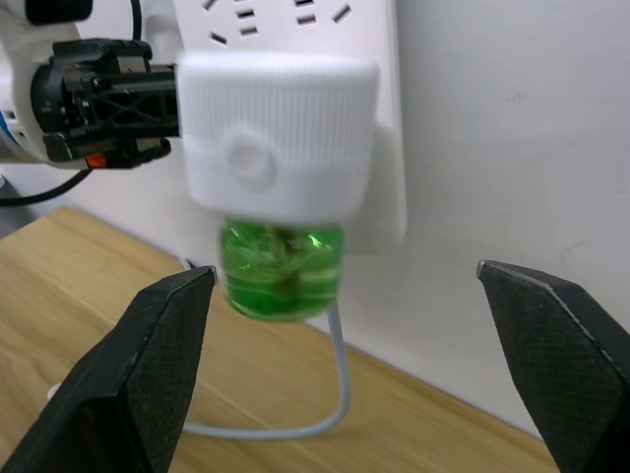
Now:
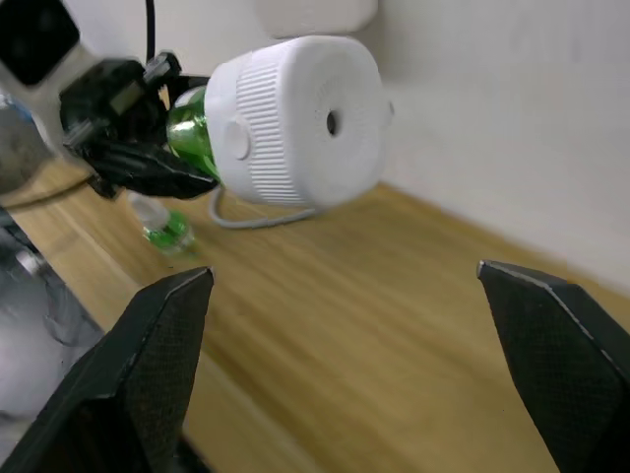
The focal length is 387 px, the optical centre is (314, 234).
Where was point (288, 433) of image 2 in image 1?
out of view
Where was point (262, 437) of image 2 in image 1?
out of view
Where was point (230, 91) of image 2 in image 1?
moved
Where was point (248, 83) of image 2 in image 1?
moved
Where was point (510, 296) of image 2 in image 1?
on the gripper
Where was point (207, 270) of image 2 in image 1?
on the gripper
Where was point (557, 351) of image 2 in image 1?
on the gripper
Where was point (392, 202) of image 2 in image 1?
[383, 386]
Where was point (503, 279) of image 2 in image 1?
on the gripper
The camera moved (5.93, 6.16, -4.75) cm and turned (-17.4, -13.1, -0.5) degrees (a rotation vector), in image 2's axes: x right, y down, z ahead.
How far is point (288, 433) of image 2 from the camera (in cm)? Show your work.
Same point in image 1: out of view, so can't triangulate
Estimated depth: about 28.4 cm
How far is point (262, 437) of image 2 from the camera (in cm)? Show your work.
Same point in image 1: out of view, so can't triangulate
Estimated depth: about 28.7 cm
